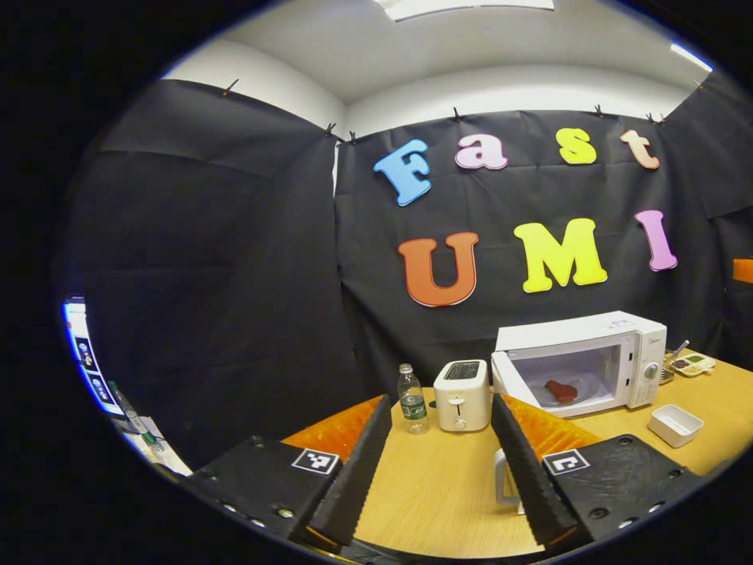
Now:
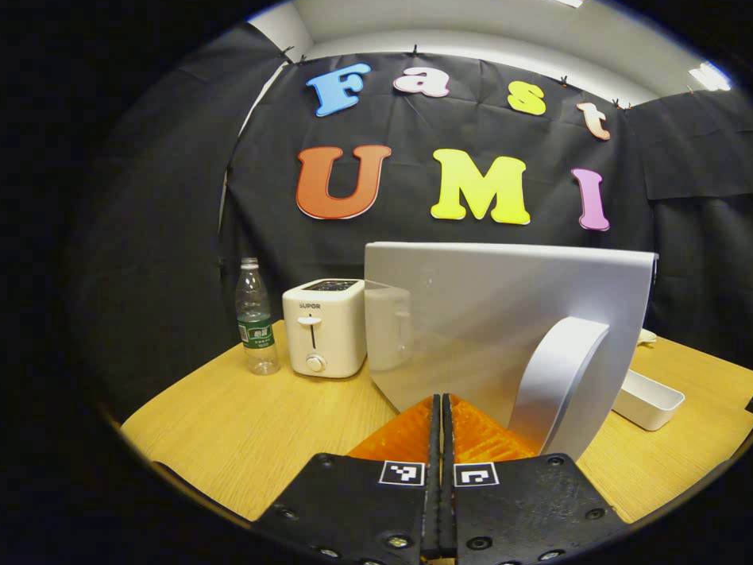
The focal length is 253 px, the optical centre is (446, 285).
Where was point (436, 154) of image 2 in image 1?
[516, 232]
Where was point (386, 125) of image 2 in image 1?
[465, 209]
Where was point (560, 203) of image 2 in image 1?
[631, 251]
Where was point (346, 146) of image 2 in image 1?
[438, 236]
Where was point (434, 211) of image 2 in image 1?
[526, 287]
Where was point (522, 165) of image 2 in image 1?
[591, 223]
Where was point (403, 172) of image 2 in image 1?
[492, 255]
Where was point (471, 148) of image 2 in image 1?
[544, 217]
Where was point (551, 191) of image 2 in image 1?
[621, 242]
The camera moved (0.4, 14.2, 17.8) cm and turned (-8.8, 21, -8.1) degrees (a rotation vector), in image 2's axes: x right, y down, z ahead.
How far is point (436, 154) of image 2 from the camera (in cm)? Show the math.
In image 1: (516, 232)
Lens distortion: too large to triangulate
Depth ≈ 76.7 cm
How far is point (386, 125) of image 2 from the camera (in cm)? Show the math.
In image 1: (465, 209)
Lens distortion: too large to triangulate
Depth ≈ 71.8 cm
